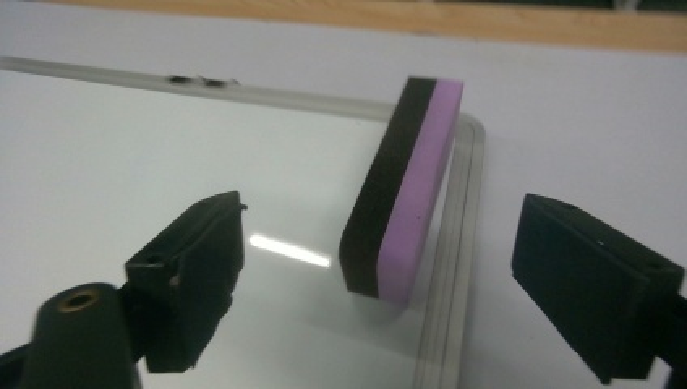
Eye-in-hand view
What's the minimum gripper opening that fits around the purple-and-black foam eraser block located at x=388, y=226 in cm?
2.9

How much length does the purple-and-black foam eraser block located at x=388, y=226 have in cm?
11.1

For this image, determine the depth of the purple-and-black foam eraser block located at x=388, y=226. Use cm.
13.4

